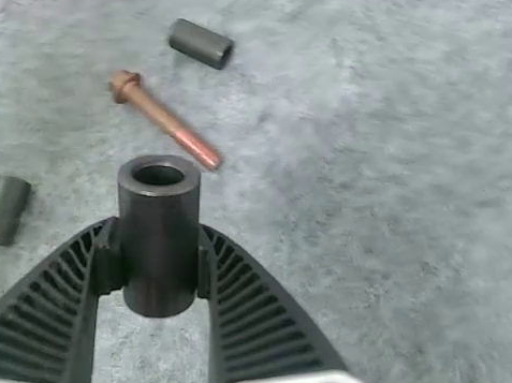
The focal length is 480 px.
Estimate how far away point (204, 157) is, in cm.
24.6
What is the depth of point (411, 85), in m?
0.252
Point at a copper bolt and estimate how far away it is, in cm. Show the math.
Pixel: (125, 85)
Opposite edges: (113, 74), (206, 168)
Size in pixels = sqrt((206 - 113)**2 + (168 - 74)**2) = 132 px
Physical size ~ 7.3 cm
Distance = focal length * physical size / size in pixels = 480 * 7.3 / 132 = 26.5 cm
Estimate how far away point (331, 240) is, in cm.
22.8
